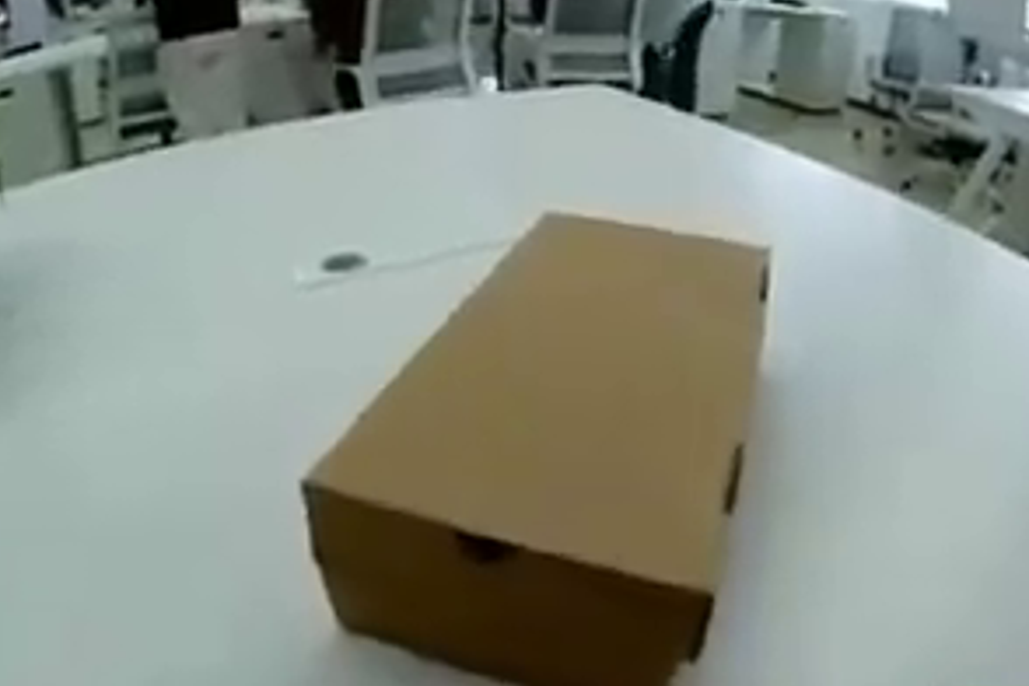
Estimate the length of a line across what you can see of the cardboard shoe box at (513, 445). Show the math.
Real size ≈ 15.3 cm
Edges: (362, 415), (736, 489)
Size in the image = sqrt((736 - 362)^2 + (489 - 415)^2) = 381 px
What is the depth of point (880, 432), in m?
0.445
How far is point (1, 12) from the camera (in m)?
3.767
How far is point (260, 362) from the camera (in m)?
0.503
